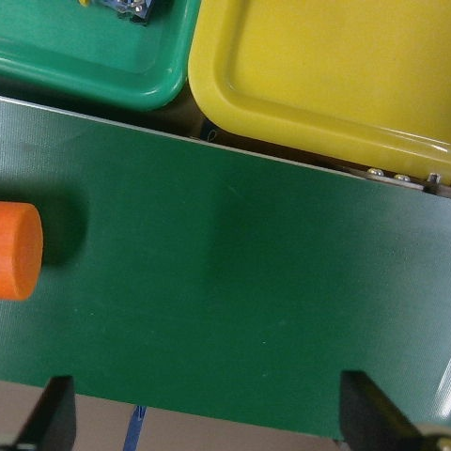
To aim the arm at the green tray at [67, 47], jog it 7.5 cm to the left and 15.2 cm up.
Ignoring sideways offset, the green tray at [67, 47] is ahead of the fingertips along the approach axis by 11.8 cm.
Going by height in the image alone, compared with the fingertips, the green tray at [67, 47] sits higher.
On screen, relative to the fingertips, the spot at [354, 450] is lower.
